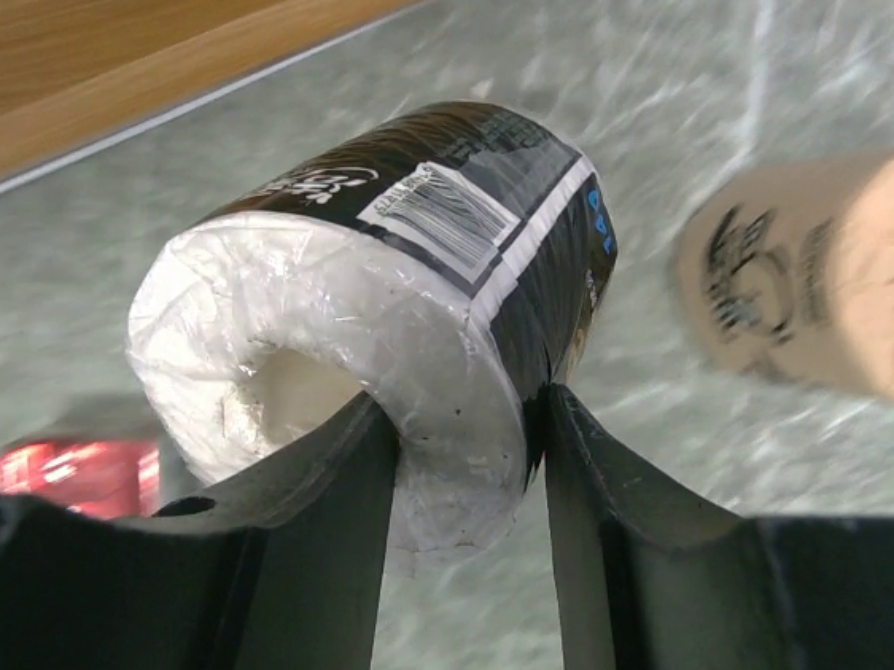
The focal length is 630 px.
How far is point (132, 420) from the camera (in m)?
0.276
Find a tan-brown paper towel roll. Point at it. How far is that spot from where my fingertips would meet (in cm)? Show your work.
Where the fingertips would meet: at (474, 395), depth ≈ 14.9 cm
Tan-brown paper towel roll: at (848, 272), depth ≈ 22.0 cm
Forward = object depth - fingertip depth = 22.0 - 14.9 = 7.1 cm
Right of the fingertips ≈ 13.0 cm
Down from the fingertips ≈ -3.5 cm
Total distance = √(forward² + right² + down²) = √(7.1² + 13.0² + (-3.5)²) = 15.2 cm
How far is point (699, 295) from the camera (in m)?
0.303
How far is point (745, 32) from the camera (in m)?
0.330
